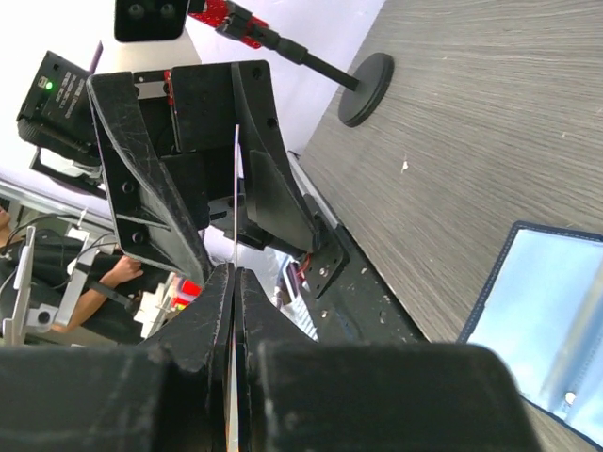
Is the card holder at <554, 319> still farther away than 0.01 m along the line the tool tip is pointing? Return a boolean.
True
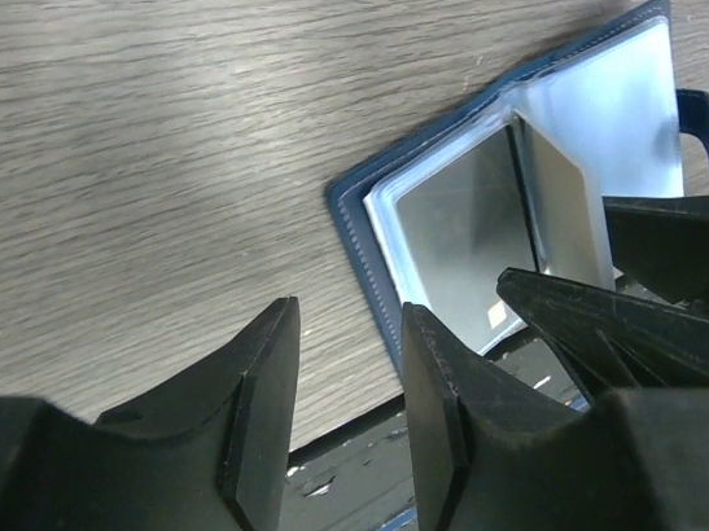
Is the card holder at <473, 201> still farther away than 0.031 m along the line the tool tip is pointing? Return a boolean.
True
